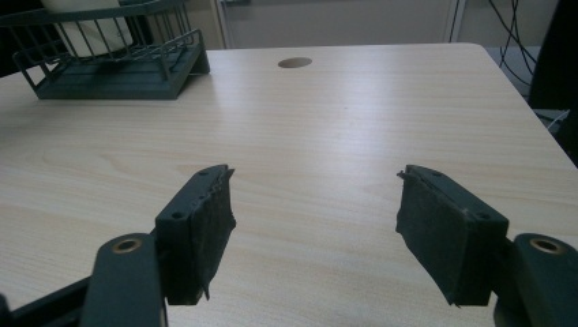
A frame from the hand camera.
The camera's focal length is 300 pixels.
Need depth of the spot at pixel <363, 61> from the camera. 42.5 centimetres
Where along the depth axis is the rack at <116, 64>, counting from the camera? 43.1 centimetres
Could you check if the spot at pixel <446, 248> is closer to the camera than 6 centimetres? Nope
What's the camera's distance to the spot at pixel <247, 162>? 24.9 centimetres
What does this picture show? It shows an open two-fingered gripper above a mostly bare, light wooden table with a dark rack in the far left corner.
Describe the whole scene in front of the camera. Two dark gripper fingers with worn, ragged pads reach in from the lower left and lower right over a pale wood-grain tabletop. A dark rack with wire-like bars stands at the back left with something whitish in it, and there is a round hole near the table's far edge. Dark cables hang in the background at the upper right.
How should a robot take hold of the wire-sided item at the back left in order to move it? Grip its frame and keep it level
